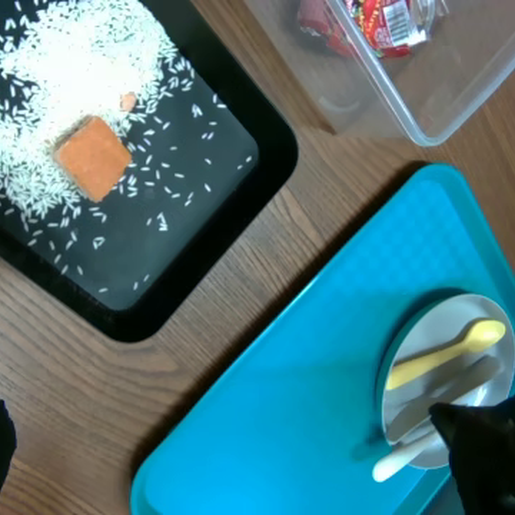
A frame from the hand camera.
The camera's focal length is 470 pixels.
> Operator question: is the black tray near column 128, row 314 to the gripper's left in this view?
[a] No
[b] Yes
[b]
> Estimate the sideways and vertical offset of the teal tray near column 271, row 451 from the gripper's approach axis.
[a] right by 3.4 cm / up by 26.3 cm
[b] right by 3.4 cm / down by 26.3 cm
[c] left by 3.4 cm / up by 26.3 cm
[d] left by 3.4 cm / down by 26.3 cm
[b]
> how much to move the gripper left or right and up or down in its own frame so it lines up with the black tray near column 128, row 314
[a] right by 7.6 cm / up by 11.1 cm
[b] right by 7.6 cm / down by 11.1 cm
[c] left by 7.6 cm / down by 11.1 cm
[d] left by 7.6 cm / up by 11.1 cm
[c]
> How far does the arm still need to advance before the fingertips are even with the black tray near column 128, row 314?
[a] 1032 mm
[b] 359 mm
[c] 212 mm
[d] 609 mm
[c]
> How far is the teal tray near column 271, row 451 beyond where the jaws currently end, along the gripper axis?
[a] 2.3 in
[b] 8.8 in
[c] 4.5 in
[b]
